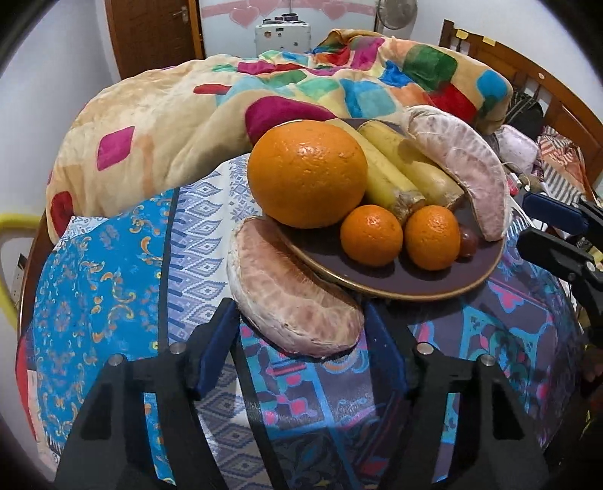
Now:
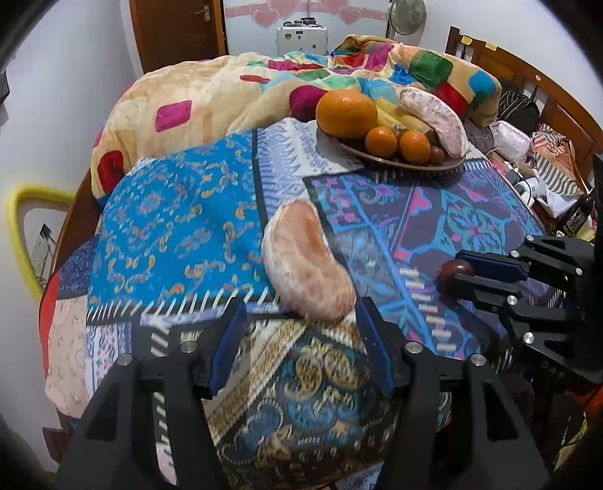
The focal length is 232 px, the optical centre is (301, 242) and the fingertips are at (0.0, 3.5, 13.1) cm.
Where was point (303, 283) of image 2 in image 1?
out of view
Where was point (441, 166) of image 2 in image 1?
[471, 266]
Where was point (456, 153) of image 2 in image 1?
[496, 235]
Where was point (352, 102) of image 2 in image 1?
[317, 155]
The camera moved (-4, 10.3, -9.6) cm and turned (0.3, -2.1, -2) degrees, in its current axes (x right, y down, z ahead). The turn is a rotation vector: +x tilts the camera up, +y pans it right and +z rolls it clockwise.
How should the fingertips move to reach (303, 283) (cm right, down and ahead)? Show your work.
In image 1: out of view, so can't triangulate
Estimated depth ≈ 12.7 cm
Right of the camera = (x - centre x) * depth / focal length = (303 - 301) * 12.7 / 232 = 0.1 cm
Down from the camera = (y - centre y) * depth / focal length = (283 - 242) * 12.7 / 232 = 2.2 cm
Offset = (right, down, depth) - fingertips = (0.1, 2.2, 12.7) - (0.0, 3.5, 13.1) = (0.1, -1.3, -0.4) cm
Between the fingers? maybe
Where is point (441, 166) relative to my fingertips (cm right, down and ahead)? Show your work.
In image 1: (471, 266)
Lens distortion: too large to triangulate
Estimated depth ≈ 21.3 cm
Right of the camera ≈ 15.4 cm
Down from the camera ≈ -8.5 cm
Offset = (right, down, depth) - fingertips = (15.4, -8.5, 21.3) - (0.0, 3.5, 13.1) = (15.4, -12.0, 8.2) cm
Between the fingers? no
